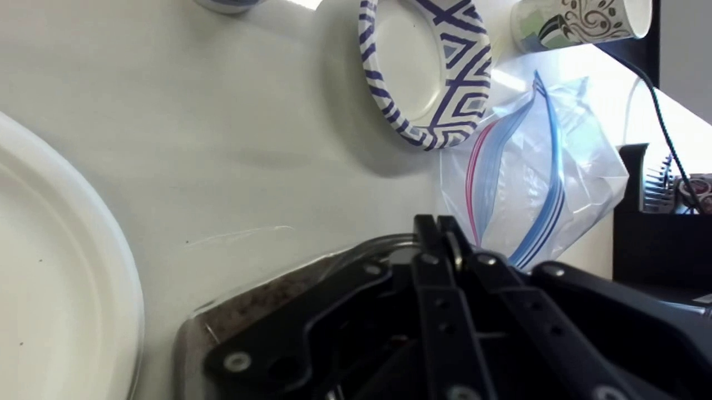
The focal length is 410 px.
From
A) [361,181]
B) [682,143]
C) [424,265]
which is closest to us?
[424,265]

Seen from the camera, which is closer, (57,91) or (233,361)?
(233,361)

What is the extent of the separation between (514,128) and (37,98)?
311 millimetres

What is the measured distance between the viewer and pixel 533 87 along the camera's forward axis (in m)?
0.398

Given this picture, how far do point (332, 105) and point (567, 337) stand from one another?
0.239 meters

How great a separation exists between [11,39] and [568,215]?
0.363 metres

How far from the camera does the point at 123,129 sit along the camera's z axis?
0.684ft

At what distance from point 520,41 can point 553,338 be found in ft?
1.482

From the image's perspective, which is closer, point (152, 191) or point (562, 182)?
point (152, 191)

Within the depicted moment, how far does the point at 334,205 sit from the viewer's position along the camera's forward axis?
0.974 feet

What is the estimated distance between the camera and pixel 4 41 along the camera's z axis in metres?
0.178

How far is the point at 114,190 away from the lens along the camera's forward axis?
206 millimetres

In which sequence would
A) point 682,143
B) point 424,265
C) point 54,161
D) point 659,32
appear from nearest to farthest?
point 424,265 < point 54,161 < point 682,143 < point 659,32

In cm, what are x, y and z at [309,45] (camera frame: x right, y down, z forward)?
(-3.4, -10.8, 28.1)

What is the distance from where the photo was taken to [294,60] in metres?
0.274

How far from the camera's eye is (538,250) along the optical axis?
32.4 cm

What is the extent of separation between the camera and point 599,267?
637 mm

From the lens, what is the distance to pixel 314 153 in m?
0.285

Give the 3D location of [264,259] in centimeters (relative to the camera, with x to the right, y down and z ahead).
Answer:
(-6.1, 3.7, 26.1)

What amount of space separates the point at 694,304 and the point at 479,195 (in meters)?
0.243

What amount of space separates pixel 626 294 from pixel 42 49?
24.9 centimetres

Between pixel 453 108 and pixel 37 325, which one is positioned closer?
pixel 37 325

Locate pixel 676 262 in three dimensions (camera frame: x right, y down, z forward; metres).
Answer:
(0.476, 0.092, 0.613)
